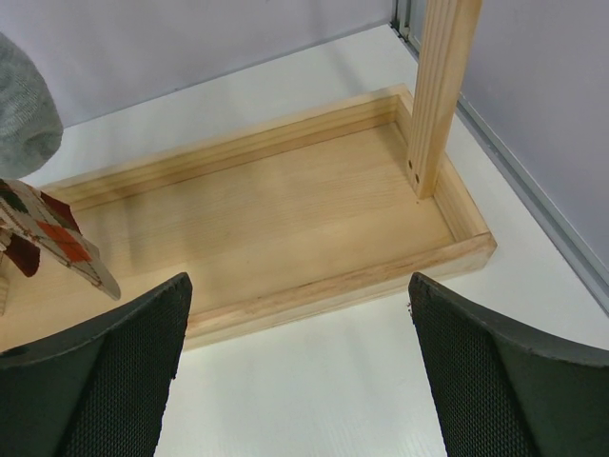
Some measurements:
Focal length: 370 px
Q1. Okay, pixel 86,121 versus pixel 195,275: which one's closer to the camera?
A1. Pixel 195,275

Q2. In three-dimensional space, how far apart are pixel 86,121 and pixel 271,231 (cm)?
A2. Around 41.0 cm

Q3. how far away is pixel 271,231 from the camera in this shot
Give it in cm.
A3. Around 43.3 cm

